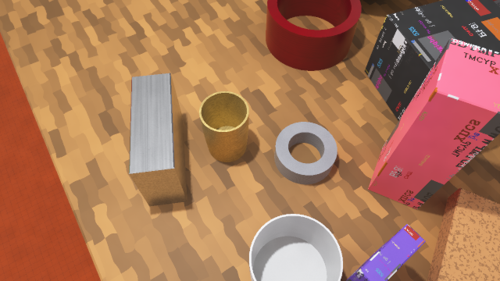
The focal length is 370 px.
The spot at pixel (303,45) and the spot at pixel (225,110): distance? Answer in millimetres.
107
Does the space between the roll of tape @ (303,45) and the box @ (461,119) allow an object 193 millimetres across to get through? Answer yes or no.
No.
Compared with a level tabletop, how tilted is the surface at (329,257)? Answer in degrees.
88
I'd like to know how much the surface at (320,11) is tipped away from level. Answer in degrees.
90
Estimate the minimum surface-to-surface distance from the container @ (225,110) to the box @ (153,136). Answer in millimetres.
20
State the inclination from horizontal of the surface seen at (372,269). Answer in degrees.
0
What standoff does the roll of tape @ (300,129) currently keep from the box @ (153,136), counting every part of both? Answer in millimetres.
82
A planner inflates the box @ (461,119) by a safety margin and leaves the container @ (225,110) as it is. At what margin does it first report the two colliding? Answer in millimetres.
113
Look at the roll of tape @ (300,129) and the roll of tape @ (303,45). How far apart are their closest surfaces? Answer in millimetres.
79
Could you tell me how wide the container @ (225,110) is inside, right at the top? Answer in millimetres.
37
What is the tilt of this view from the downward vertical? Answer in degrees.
31
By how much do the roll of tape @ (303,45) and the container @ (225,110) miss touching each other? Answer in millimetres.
97
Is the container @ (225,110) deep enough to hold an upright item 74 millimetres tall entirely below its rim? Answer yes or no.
No.
